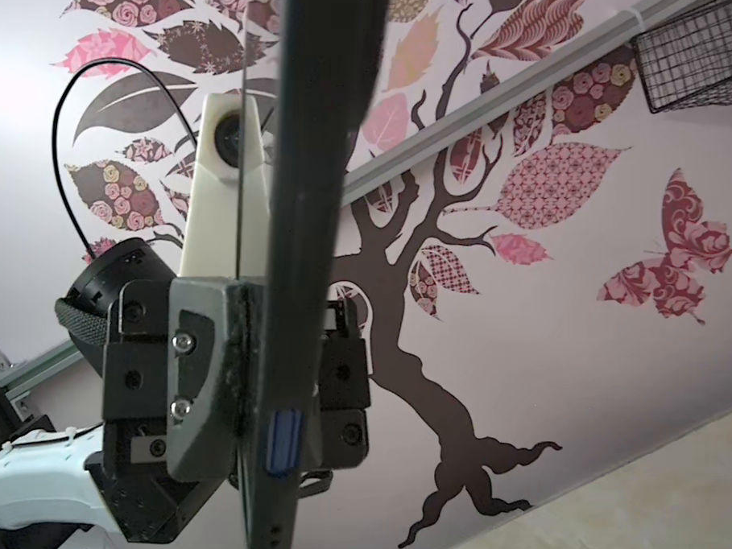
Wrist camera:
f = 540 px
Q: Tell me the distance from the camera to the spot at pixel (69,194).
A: It's roughly 65.1 cm from the lens.
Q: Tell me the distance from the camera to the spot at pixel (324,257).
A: It's roughly 8.3 cm from the lens.
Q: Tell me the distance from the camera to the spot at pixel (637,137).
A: It's roughly 71.4 cm from the lens.
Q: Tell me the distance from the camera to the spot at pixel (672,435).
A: It's roughly 77.1 cm from the lens.
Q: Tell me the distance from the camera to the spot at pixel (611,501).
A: It's roughly 65.0 cm from the lens.
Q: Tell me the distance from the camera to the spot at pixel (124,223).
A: It's roughly 66.3 cm from the lens.
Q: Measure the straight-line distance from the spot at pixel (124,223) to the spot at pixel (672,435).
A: approx 77.1 cm
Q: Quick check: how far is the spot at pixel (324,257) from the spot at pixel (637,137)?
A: Close to 73.2 cm.
